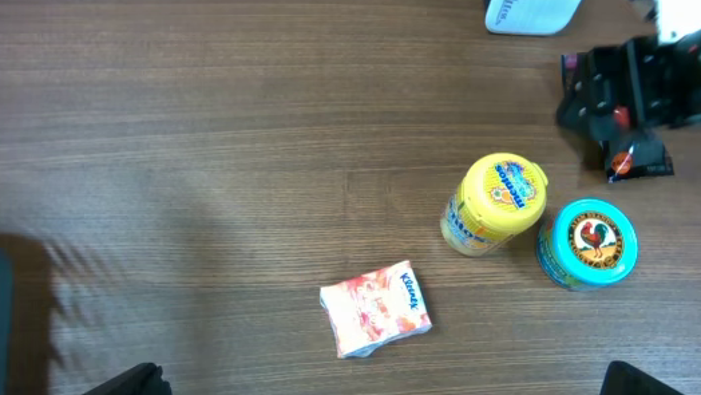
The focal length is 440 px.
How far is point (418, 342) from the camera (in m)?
0.343
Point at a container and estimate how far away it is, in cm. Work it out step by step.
Location: (495, 205)
Edges: (461, 183), (527, 228)
Apparent size = √((527 − 461)² + (228 − 183)²) = 80 px
Actual size ≈ 5.4 cm
Distance = focal length × actual size / apparent size = 440 × 5.4 / 80 = 29.7 cm
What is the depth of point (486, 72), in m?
0.427
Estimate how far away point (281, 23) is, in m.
0.418
